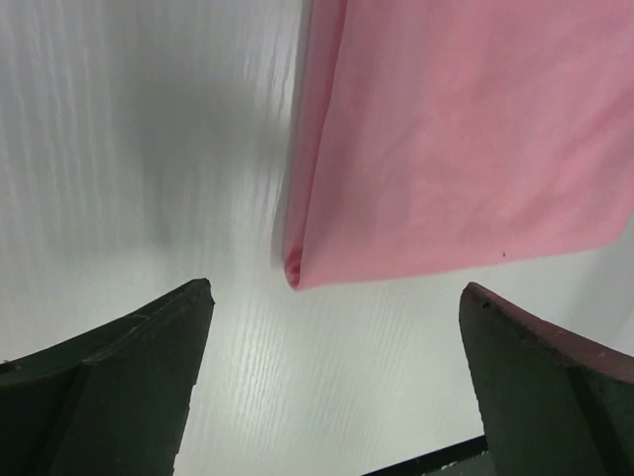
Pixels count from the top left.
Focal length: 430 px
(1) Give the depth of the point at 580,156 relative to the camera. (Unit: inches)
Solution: Around 9.2 inches.
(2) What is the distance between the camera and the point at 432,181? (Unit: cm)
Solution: About 20.1 centimeters.
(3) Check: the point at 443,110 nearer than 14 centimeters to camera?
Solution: No
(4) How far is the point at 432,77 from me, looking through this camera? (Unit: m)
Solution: It's 0.174 meters away.
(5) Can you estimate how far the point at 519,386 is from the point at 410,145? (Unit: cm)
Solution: That's roughly 11.6 centimeters.
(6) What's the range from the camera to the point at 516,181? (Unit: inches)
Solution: Roughly 8.8 inches.
